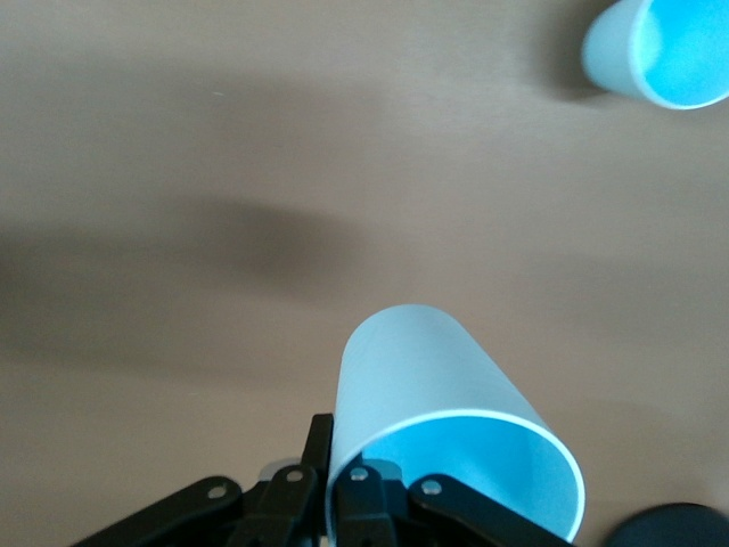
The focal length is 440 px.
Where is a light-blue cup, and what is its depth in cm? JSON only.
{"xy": [426, 405], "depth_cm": 11.7}
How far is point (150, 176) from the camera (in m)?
0.345
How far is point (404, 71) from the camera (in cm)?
31.6
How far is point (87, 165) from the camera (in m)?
0.342
